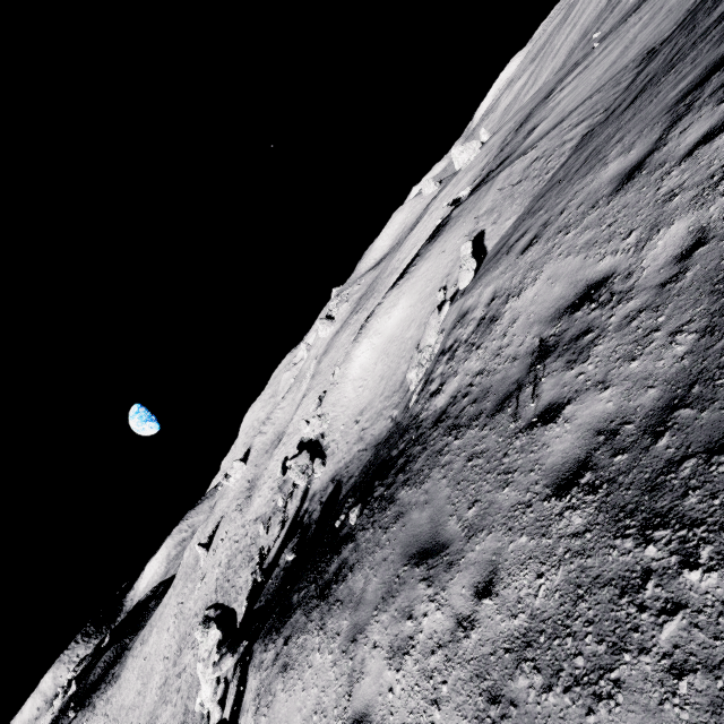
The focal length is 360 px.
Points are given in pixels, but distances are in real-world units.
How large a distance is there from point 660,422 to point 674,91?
663 cm

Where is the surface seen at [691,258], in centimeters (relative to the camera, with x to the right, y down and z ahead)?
(341, -107, 375)

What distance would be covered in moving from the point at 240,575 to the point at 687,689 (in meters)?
36.5

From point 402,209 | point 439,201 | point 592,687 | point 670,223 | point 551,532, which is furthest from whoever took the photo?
point 402,209

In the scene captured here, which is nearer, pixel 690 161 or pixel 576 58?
pixel 690 161

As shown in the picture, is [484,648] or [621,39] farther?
[621,39]

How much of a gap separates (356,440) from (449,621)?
39.6ft

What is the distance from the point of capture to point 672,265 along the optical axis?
395 cm

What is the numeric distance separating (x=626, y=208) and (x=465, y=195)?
14.0m

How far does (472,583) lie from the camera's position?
147 inches

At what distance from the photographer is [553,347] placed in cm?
513

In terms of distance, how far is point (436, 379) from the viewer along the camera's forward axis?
8781mm

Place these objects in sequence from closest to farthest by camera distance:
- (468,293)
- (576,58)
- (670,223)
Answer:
1. (670,223)
2. (468,293)
3. (576,58)

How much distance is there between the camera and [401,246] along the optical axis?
40.3 meters

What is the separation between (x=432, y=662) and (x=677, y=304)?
430 cm

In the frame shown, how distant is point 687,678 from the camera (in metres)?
1.82

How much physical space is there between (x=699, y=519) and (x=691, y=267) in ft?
9.05

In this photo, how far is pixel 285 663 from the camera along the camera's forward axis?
6.83 metres

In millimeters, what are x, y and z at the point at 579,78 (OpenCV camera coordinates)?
(10020, -13039, 16656)

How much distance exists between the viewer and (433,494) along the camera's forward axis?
5672 millimetres

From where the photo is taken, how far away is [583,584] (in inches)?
106

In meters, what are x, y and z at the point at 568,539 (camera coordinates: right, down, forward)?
(1.74, 1.49, 3.05)

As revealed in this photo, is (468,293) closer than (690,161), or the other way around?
(690,161)
